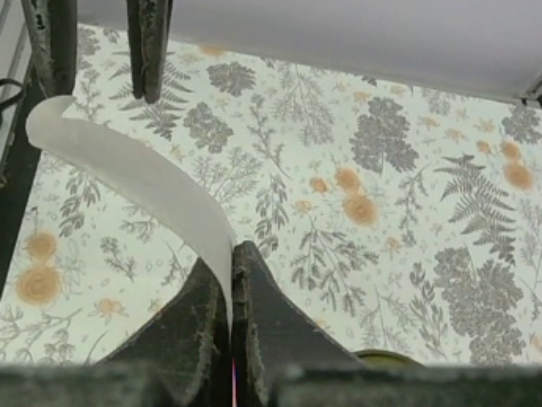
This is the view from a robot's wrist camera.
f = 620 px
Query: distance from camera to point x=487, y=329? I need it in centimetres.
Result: 66.9
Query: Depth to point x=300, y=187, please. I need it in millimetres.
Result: 705
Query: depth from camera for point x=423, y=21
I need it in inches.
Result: 33.0
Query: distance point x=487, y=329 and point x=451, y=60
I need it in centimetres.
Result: 41.3
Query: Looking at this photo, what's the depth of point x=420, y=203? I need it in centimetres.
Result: 73.7
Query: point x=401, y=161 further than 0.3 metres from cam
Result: Yes
